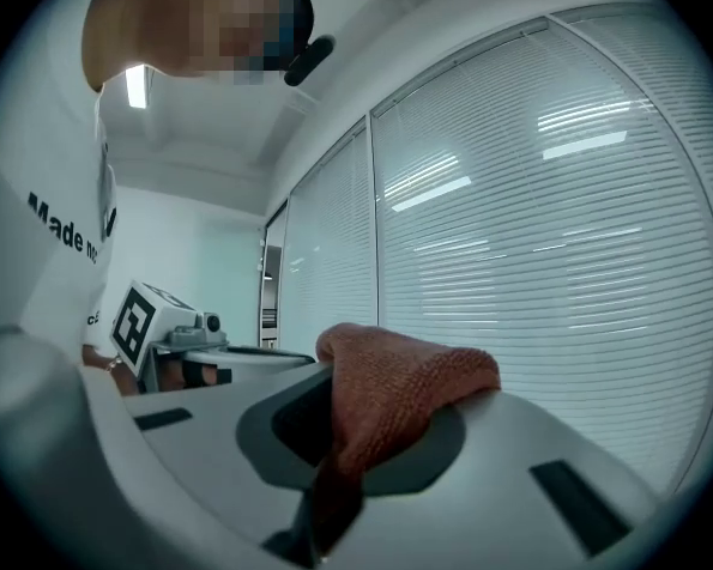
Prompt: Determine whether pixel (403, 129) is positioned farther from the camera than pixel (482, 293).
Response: Yes

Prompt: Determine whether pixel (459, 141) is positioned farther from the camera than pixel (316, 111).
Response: No

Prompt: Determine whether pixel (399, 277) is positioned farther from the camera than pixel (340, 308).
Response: No

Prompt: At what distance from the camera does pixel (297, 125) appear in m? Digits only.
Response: 1.627

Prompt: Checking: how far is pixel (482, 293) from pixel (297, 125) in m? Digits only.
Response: 2.478

